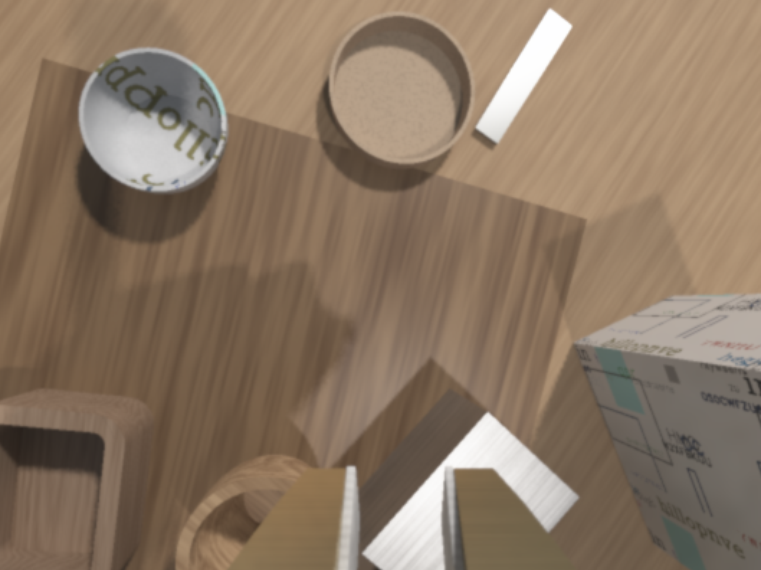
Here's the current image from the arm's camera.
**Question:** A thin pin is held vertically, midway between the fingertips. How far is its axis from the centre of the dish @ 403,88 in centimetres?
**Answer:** roughly 13.3 centimeters

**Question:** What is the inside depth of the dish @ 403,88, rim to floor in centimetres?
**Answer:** roughly 1.2 centimeters

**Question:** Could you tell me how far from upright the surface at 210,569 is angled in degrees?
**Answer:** roughly 4 degrees

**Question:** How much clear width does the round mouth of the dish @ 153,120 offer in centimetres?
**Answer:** roughly 5.2 centimeters

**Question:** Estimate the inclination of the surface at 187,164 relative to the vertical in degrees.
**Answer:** roughly 89 degrees

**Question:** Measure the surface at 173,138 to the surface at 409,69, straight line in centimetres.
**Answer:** roughly 11.0 centimeters

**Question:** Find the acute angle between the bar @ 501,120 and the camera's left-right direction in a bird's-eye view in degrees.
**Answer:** roughly 58 degrees

